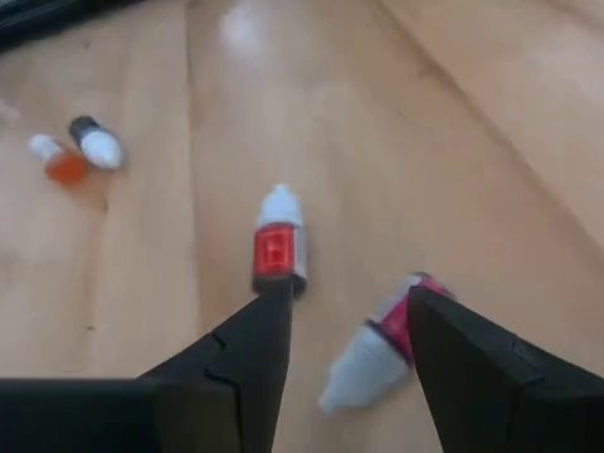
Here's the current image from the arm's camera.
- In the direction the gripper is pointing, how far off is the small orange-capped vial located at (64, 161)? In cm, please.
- about 12.3 centimetres
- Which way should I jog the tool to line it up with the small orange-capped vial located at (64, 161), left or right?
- left
